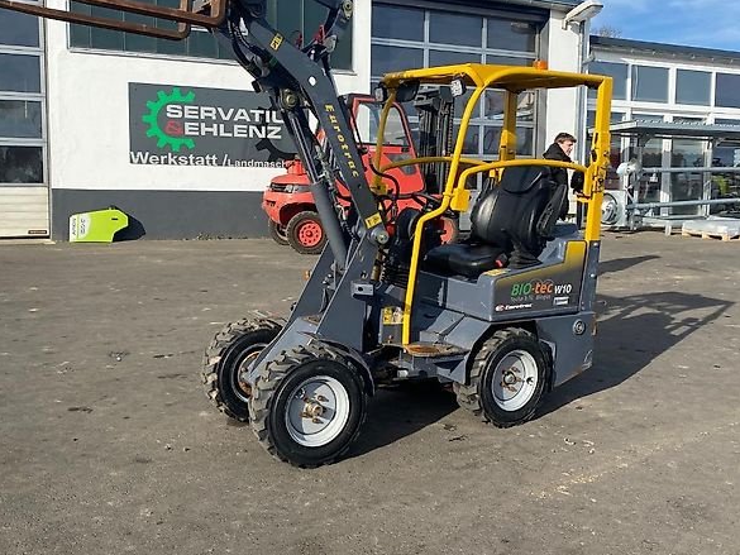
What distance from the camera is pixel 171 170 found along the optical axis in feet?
51.3

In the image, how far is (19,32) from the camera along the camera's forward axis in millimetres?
14724

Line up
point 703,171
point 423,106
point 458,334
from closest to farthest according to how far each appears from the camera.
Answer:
point 458,334 → point 423,106 → point 703,171

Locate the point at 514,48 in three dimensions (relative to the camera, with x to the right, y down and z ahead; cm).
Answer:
(367, -586, 1934)

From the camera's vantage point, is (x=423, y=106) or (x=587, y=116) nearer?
(x=423, y=106)

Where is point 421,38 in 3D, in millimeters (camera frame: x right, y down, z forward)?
(1245, -5778, 18105)

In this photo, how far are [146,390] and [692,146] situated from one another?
19816mm

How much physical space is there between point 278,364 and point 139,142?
12500mm

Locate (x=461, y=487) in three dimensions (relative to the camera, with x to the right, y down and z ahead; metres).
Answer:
(0.47, 1.10, 4.01)

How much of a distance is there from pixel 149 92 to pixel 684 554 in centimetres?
1419

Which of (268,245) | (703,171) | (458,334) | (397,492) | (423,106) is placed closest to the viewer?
(397,492)

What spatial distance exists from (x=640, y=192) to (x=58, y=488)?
63.7 feet

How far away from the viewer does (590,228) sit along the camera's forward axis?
5316 mm

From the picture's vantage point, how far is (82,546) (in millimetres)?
3231

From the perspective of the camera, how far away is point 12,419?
4.73 m

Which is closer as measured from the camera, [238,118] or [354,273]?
[354,273]

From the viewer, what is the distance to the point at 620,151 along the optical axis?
2021 cm

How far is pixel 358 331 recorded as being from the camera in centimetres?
460

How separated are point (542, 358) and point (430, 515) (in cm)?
169

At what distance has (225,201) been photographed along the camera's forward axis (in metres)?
16.2

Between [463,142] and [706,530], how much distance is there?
2409mm

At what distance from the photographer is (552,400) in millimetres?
5573
